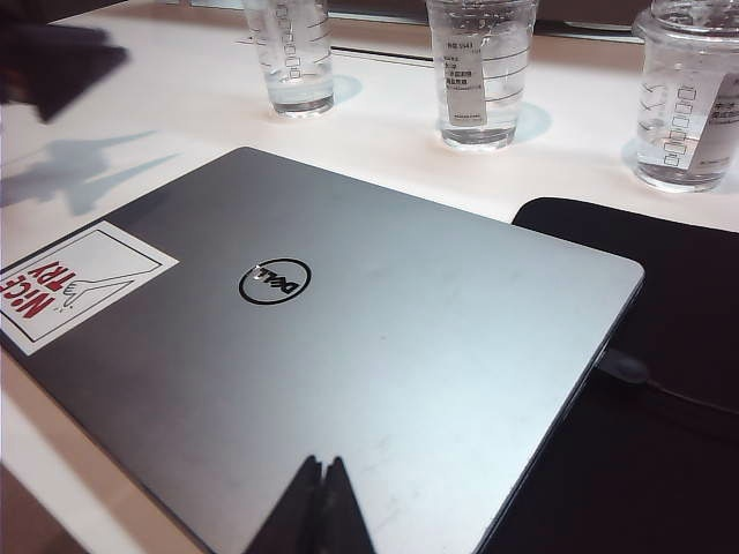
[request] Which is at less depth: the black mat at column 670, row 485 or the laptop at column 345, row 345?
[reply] The black mat
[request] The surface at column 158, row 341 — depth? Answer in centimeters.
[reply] 25.7cm
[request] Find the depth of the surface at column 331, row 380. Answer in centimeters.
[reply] 22.7cm
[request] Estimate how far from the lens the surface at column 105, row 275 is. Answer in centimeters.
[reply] 30.6cm
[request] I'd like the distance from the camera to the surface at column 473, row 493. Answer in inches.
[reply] 7.2in
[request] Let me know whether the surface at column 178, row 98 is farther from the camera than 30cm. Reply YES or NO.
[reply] YES
